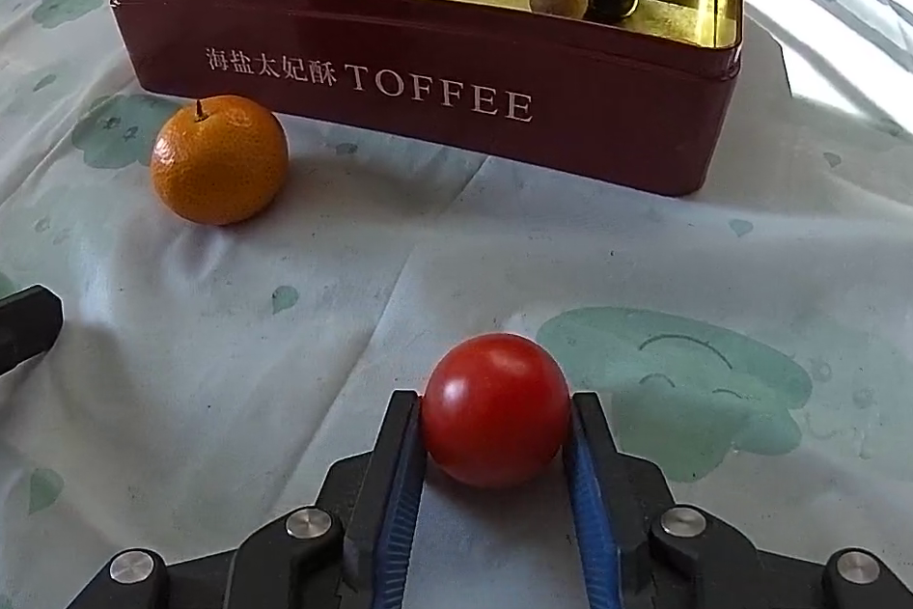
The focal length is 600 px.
A speaker who always confuses left and right asks for 'the right one' of the orange at (219, 158) and the tomato at (498, 398) in this picture. Which do they actually want, the tomato at (498, 398) or the orange at (219, 158)? Answer: the orange
If the image were flipped only top to bottom, which side of the orange at (219, 158) would the tomato at (498, 398) be on, right or left? Answer: right
